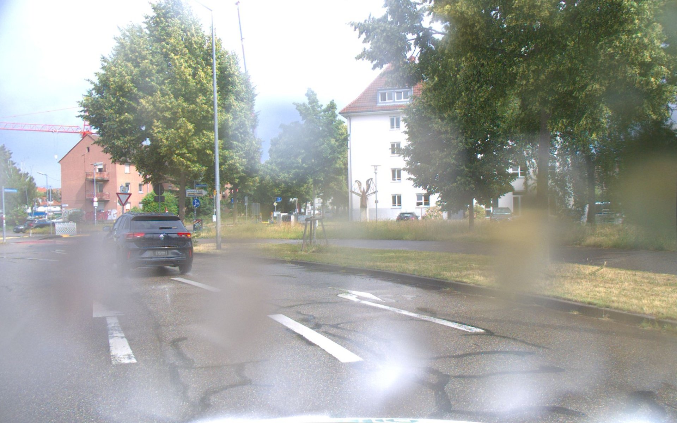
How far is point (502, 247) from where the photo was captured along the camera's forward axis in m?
19.8

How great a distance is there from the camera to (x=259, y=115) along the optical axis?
40341 millimetres

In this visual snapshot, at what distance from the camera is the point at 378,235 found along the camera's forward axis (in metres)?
27.6

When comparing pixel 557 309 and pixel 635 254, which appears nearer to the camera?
pixel 557 309

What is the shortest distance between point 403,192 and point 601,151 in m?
36.7

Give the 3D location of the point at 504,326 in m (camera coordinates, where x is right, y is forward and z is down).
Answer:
(2.13, 7.54, 1.50)

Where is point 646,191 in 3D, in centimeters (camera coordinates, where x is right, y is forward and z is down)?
(1512, 2849, -79)

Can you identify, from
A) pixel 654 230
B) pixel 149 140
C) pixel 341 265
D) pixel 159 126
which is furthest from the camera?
pixel 149 140

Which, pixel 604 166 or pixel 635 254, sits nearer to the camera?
pixel 635 254

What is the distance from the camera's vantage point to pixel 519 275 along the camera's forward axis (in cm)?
1197

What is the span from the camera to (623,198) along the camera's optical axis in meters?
29.9

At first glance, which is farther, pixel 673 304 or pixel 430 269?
pixel 430 269

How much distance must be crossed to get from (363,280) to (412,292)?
7.17 feet

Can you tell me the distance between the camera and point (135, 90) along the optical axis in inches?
967

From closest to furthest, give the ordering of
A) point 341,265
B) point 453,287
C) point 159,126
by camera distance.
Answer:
point 453,287 → point 341,265 → point 159,126

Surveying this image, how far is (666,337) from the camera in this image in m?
7.06

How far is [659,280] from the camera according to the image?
36.3ft

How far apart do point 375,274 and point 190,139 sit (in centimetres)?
1354

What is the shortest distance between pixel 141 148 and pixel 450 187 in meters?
15.2

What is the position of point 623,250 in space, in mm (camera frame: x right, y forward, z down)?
(8367, 17073, 1210)

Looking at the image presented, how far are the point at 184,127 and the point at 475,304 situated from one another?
1813cm

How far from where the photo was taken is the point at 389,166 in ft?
204

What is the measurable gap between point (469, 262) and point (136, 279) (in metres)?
8.45
